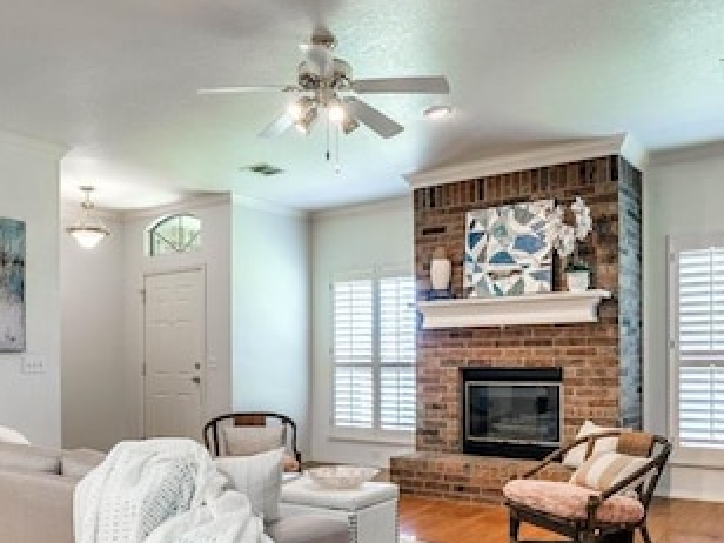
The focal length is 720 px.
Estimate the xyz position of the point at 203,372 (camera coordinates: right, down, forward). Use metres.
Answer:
(-1.62, 1.05, 7.24)

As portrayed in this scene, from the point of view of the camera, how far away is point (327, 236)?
26.5 ft

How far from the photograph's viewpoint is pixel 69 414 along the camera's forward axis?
24.5 ft

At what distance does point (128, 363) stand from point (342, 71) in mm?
5407

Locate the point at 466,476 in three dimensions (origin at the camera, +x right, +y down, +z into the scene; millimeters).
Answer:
(844, 1667, 5697)

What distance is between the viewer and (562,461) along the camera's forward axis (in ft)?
14.6

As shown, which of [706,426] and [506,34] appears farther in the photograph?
[706,426]

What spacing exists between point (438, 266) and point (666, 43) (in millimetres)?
2780

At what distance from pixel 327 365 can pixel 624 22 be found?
492 centimetres

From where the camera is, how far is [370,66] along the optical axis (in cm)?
423

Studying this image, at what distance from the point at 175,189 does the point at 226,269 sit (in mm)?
897

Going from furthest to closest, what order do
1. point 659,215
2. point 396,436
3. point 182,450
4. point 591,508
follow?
1. point 396,436
2. point 659,215
3. point 591,508
4. point 182,450

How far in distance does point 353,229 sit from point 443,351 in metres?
2.01

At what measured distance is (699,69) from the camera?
173 inches

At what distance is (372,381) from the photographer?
748 cm

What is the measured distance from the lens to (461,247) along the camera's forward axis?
6.42 metres

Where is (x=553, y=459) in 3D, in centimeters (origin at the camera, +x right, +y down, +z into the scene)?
(117, 116, 431)

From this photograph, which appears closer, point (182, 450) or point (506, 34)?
point (182, 450)

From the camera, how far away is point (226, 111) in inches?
195

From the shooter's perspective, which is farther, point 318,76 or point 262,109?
point 262,109

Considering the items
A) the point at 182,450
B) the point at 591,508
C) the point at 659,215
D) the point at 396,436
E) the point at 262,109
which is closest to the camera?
the point at 182,450

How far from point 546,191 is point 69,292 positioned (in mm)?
4924

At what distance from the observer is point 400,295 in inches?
292
